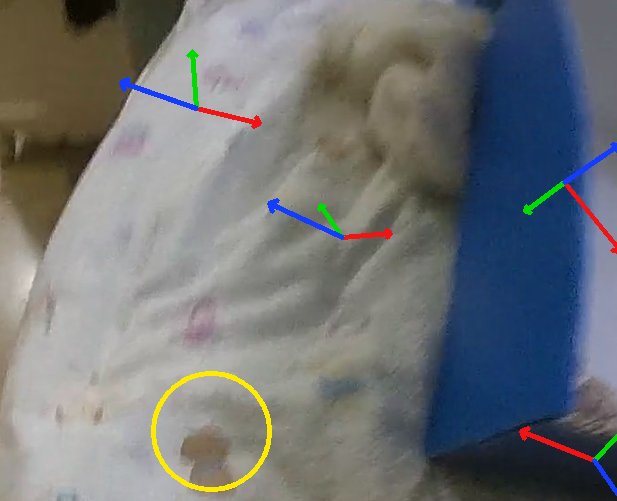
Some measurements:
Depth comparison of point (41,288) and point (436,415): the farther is point (41,288).
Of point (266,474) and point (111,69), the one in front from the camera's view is point (266,474).
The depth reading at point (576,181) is 0.15 metres.
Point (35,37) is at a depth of 0.74 metres.
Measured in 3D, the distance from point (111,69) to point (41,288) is 0.62 metres.
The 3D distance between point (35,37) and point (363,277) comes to 0.72 metres.
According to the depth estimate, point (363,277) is 0.27 metres from the camera.
